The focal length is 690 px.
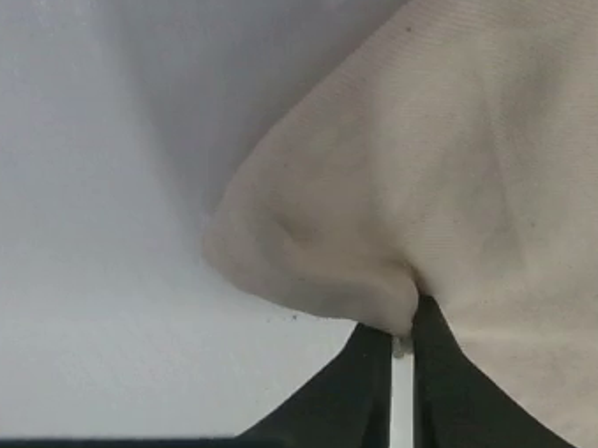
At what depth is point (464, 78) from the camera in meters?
0.097

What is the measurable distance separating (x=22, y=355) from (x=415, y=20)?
0.405 feet

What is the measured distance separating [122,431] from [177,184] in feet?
0.362

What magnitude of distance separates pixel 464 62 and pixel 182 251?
2.53 inches

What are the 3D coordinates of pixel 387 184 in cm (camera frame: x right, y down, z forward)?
(1.5, -0.7, 11.3)

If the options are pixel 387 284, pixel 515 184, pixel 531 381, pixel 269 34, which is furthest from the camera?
pixel 531 381

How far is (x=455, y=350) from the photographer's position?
108mm

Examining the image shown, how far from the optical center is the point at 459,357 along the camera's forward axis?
0.104 m

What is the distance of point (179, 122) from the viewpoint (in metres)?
0.106

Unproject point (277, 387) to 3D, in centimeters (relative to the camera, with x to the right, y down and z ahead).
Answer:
(-0.5, 4.1, 17.8)

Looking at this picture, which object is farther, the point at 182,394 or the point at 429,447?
the point at 182,394

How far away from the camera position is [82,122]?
0.107m

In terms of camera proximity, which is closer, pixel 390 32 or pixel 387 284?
pixel 390 32

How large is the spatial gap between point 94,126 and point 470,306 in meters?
0.080

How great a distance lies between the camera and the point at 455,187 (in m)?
0.115

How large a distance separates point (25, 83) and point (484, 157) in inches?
2.70

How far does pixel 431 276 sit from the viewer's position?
134mm

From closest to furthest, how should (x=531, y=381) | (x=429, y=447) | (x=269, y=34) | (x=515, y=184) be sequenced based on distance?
(x=429, y=447)
(x=269, y=34)
(x=515, y=184)
(x=531, y=381)

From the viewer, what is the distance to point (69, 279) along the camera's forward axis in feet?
0.463

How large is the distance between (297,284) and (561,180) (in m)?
0.054

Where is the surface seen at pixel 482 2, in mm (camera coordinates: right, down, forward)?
(24, -29, 87)

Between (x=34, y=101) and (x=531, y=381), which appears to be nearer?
(x=34, y=101)

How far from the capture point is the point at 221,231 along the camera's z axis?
12.7 centimetres
